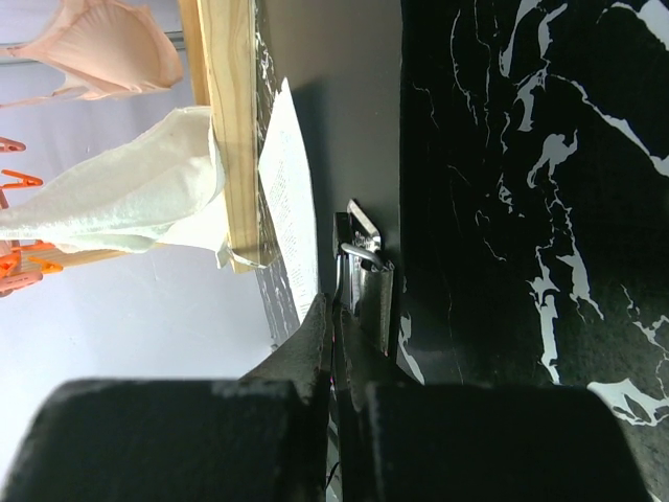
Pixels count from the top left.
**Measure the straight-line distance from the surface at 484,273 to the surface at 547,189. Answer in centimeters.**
I get 4.9 centimeters.

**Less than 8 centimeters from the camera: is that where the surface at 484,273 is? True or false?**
False

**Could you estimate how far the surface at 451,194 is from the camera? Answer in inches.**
It's about 7.0 inches away.

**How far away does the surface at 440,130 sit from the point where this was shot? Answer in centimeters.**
Estimated at 17.2 centimeters.

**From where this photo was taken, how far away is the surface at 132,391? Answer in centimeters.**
3.4 centimeters or so.

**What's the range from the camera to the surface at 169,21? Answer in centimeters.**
It's about 74.7 centimeters away.

